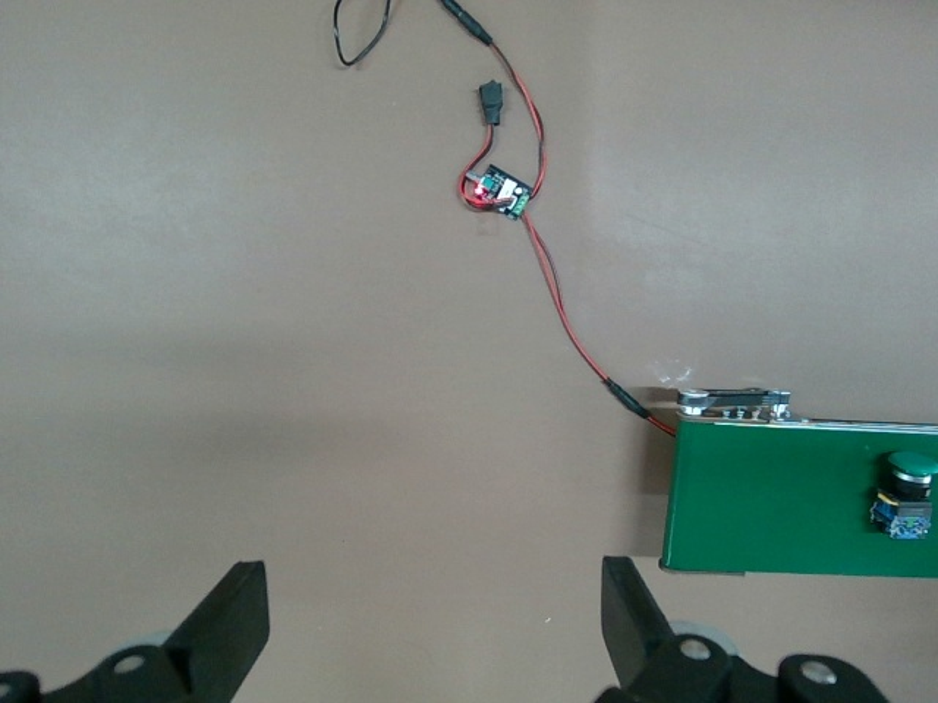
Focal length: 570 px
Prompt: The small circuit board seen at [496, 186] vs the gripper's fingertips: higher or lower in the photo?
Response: higher

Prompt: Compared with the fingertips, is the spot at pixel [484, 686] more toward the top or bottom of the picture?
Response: bottom

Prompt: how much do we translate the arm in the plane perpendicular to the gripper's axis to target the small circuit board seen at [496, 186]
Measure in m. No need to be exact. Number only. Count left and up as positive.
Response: [-0.03, 0.19]

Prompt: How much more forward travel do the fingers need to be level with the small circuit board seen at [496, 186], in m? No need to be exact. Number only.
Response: 0.40

